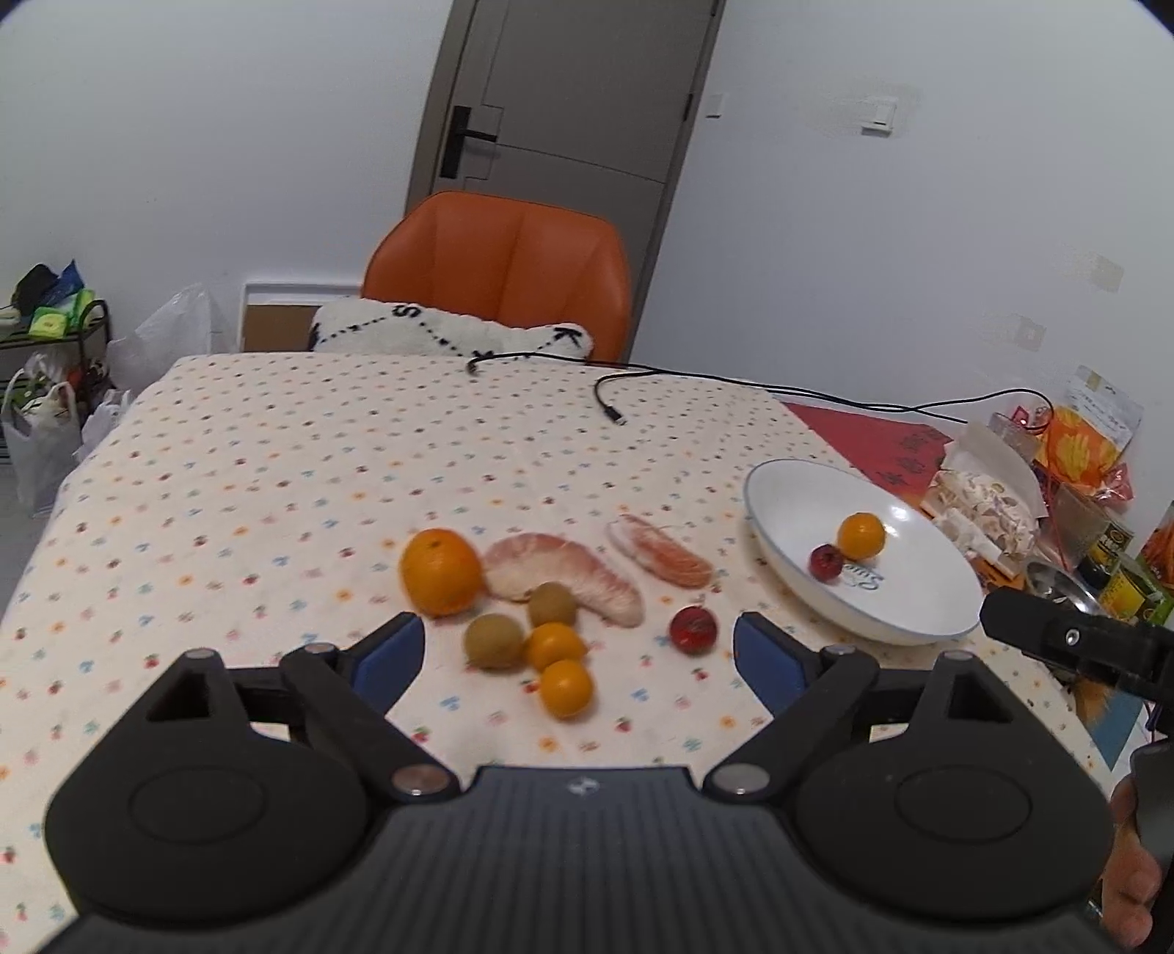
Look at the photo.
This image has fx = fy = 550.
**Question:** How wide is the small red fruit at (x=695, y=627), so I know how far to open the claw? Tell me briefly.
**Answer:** The small red fruit at (x=695, y=627) measures 2.5 centimeters across.

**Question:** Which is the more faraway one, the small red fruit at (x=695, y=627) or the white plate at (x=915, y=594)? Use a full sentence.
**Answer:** From the camera's viewpoint, the farther of the small red fruit at (x=695, y=627) and the white plate at (x=915, y=594) is the white plate.

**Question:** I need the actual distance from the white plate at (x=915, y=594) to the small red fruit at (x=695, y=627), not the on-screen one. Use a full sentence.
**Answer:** In the real scene, the white plate at (x=915, y=594) and the small red fruit at (x=695, y=627) are separated by 21.5 centimeters, point to point.

